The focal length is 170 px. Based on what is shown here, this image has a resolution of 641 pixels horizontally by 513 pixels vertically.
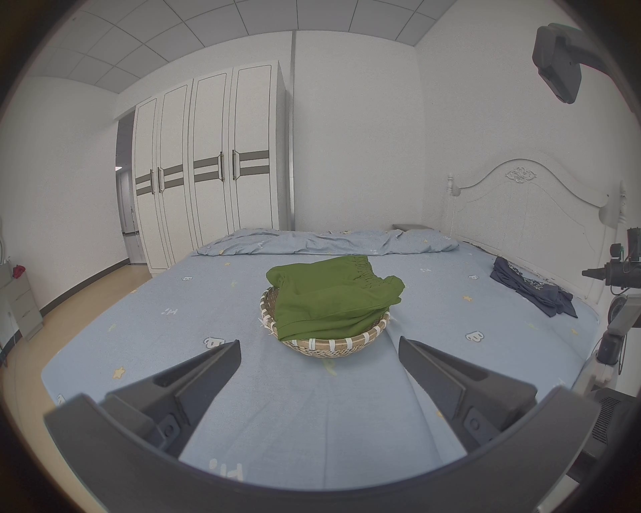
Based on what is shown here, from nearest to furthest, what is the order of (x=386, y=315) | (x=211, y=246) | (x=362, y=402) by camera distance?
(x=362, y=402)
(x=386, y=315)
(x=211, y=246)

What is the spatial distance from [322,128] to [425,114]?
49.30 inches

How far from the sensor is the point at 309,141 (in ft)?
5.278

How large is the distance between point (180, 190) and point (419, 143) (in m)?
2.541

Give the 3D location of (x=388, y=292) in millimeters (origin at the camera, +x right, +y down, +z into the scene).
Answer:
(124, 63, 298)

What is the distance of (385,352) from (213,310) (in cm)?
44.6

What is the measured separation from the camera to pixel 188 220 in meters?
1.319

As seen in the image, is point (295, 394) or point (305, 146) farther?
point (305, 146)

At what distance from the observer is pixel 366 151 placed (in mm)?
1658

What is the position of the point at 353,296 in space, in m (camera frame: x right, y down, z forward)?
(0.058, 0.067, 0.292)

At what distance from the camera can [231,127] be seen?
43.10 inches

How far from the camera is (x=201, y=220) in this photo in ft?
4.361

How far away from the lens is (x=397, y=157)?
168.0cm

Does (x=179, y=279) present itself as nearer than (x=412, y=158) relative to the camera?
Yes

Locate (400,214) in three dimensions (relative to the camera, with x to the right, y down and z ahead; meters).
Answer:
(0.950, -0.495, 1.892)

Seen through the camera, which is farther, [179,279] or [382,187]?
[382,187]

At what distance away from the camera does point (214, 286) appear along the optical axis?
0.560 metres

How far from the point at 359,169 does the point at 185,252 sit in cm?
196.0

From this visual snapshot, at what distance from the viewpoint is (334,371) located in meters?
0.272

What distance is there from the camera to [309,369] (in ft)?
0.902

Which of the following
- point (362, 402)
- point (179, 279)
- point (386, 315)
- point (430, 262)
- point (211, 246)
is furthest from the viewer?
point (211, 246)

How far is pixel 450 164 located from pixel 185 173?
2.416 m

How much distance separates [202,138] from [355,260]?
1613 millimetres
